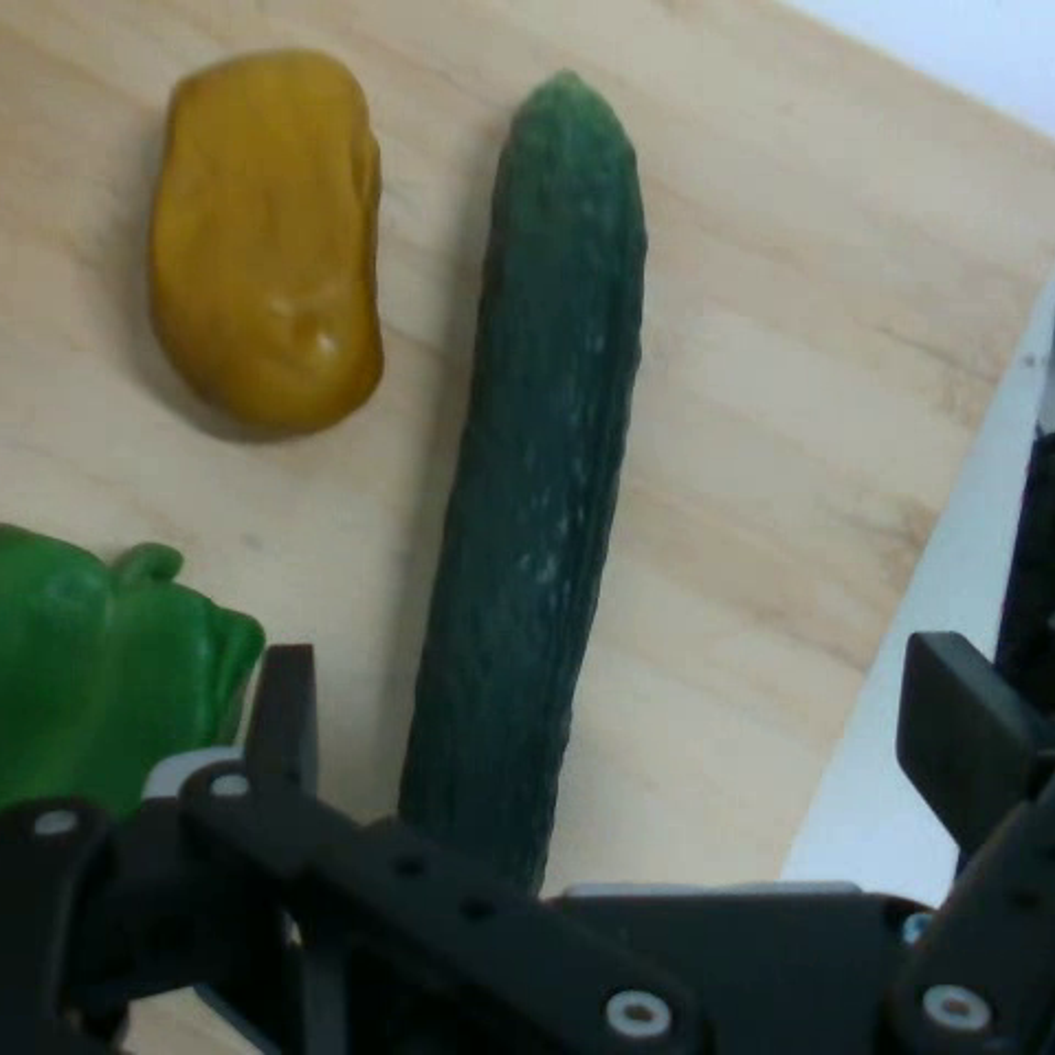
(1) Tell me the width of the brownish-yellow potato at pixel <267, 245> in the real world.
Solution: About 5.1 centimeters.
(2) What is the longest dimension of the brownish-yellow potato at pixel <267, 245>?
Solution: About 8.8 centimeters.
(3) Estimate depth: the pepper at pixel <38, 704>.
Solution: About 24.7 centimeters.
